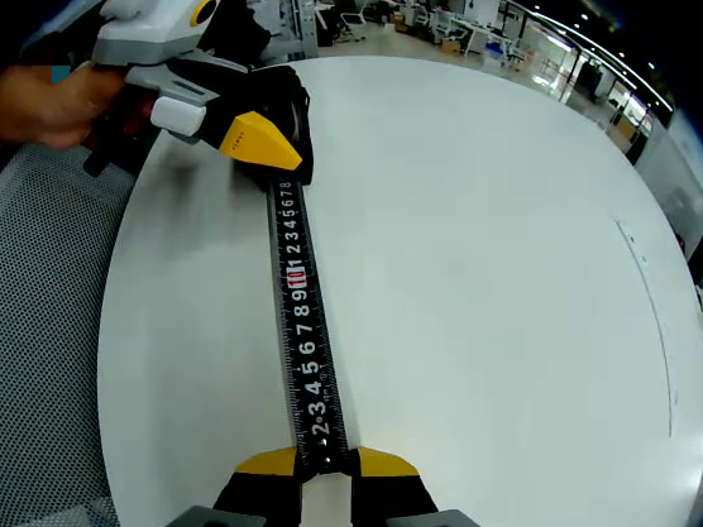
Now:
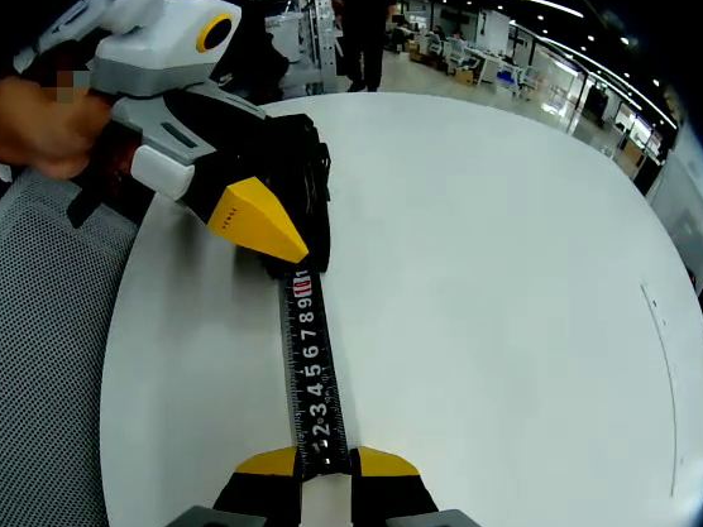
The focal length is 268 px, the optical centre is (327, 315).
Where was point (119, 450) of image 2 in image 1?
[117, 359]
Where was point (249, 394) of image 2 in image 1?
[240, 279]
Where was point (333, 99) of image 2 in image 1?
[315, 62]
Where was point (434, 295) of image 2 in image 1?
[400, 196]
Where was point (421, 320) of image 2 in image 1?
[390, 214]
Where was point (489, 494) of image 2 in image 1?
[473, 370]
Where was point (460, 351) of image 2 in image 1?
[427, 238]
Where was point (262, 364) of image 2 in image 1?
[252, 254]
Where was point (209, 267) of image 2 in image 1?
[205, 191]
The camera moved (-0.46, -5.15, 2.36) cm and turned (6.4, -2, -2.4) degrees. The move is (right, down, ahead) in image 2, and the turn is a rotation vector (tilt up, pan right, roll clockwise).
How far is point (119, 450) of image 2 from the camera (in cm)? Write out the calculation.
In image 1: (117, 359)
Lens distortion: too large to triangulate
Depth ≈ 12.5 cm
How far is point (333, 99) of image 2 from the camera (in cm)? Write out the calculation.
In image 1: (315, 62)
Lens distortion: too large to triangulate
Depth ≈ 32.8 cm
